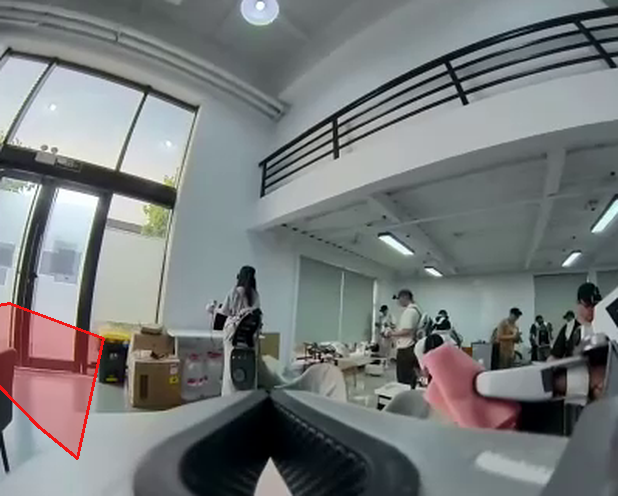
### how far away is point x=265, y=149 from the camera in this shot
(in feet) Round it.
13

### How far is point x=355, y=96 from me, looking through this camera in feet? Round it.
9

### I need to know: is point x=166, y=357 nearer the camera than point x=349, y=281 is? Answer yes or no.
yes

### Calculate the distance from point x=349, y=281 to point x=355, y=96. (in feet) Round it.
12

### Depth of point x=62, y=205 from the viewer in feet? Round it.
6

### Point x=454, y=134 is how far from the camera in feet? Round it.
6

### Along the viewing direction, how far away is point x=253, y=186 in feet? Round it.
12

